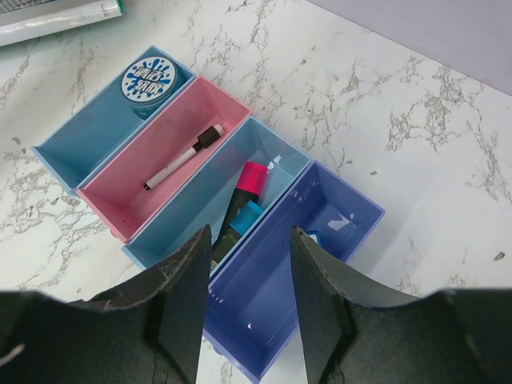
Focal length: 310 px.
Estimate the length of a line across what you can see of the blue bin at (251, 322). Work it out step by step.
Actual size ≈ 16.6 cm
Opposite edges: (220, 351), (345, 183)
Apparent size = √((345 - 220)² + (351 - 183)²) = 209 px
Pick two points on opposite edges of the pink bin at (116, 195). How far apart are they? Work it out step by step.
Actual size ≈ 16.7 cm
Opposite edges: (100, 218), (225, 93)
Apparent size = √((225 - 100)² + (218 - 93)²) = 177 px
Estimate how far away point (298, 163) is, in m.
0.301
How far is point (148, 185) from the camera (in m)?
0.349
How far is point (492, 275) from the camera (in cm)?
29.5
